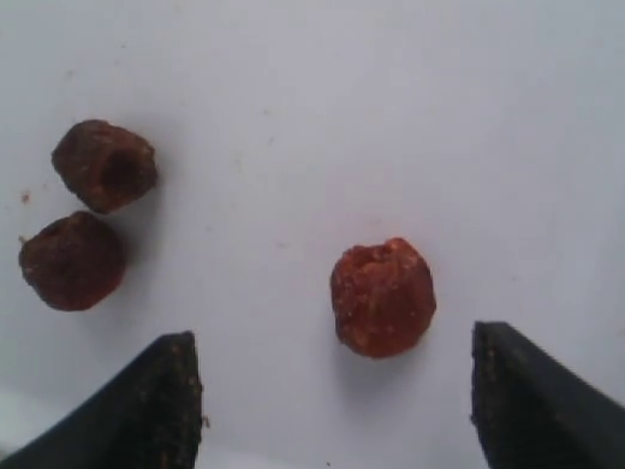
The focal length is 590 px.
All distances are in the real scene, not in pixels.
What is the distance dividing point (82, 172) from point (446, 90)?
9.3cm

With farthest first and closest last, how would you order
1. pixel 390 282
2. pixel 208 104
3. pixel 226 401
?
pixel 226 401
pixel 208 104
pixel 390 282

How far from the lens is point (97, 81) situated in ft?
0.55

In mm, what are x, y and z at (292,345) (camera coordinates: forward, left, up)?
(177, 6, -33)

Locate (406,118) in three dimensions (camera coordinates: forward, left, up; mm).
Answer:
(146, -23, 29)

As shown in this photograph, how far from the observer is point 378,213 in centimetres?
15.6

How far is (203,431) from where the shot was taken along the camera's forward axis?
19.8cm

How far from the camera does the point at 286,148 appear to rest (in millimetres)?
157

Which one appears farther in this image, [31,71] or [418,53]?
[31,71]

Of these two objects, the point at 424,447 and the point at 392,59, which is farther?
the point at 424,447

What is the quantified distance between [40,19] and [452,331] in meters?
0.14

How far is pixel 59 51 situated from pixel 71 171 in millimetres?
38

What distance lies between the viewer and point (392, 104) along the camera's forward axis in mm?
146

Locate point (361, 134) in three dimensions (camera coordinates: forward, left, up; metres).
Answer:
(0.150, -0.012, 0.026)

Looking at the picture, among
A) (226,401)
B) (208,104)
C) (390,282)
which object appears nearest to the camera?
(390,282)

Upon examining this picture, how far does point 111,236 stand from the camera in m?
0.17

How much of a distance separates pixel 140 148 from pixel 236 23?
41mm

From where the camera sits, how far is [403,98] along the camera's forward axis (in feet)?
0.47

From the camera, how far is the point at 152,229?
0.582ft

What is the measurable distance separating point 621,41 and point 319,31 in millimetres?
68

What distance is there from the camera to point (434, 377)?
6.61 inches

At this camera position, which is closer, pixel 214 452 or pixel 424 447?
pixel 424 447

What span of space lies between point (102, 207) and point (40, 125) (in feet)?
0.13
